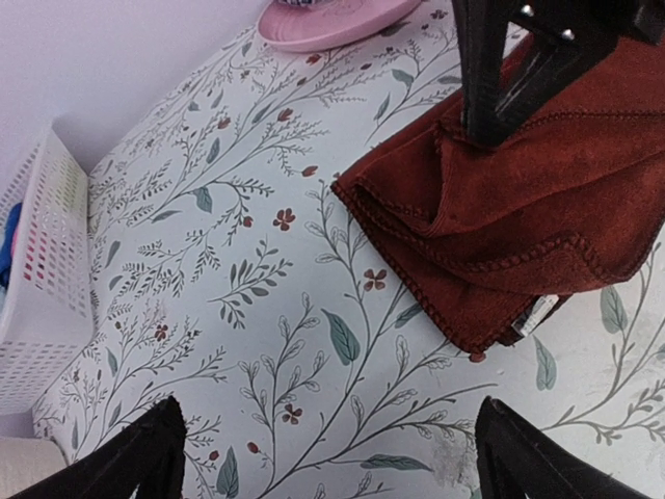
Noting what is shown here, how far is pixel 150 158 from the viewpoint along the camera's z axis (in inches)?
14.18

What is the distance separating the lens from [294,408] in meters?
0.18

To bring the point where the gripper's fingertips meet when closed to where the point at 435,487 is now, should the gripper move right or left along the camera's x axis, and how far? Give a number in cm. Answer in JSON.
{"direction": "right", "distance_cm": 4.9}

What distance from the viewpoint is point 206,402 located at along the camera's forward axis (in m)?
0.20

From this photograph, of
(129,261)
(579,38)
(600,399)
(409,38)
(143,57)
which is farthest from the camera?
(143,57)

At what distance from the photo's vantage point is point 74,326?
248 millimetres

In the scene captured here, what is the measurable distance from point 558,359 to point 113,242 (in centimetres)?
38.5

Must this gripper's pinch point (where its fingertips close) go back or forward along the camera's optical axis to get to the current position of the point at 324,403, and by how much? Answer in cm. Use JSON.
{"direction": "forward", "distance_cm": 7.9}

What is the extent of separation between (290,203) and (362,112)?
86 millimetres

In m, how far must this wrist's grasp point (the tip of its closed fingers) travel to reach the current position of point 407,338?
0.09

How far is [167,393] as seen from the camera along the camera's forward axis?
21.6cm

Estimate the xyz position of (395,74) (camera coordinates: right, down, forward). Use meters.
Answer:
(0.052, -0.134, 0.254)

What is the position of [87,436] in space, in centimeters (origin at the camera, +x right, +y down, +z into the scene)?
(-21.6, 17.1, 23.4)

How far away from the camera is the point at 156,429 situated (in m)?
0.08

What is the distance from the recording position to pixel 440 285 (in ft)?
0.53

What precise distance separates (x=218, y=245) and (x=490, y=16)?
22.2cm

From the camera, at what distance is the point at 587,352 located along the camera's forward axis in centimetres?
13.0

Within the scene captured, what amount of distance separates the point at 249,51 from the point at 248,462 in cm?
40.8

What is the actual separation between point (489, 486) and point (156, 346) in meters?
0.24

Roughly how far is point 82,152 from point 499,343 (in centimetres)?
56.1

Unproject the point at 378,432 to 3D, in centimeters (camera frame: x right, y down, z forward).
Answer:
(2.4, 9.2, 15.6)

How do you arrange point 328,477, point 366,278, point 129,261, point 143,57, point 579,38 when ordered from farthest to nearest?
point 143,57, point 129,261, point 366,278, point 328,477, point 579,38

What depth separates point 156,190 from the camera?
1.061 ft

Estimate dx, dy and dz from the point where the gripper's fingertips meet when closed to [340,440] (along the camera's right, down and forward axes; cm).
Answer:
(0.5, 4.7, 6.8)

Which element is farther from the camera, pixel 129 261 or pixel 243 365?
pixel 129 261

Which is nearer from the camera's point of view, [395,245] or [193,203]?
[395,245]

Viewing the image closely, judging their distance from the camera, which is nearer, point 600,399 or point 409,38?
point 600,399
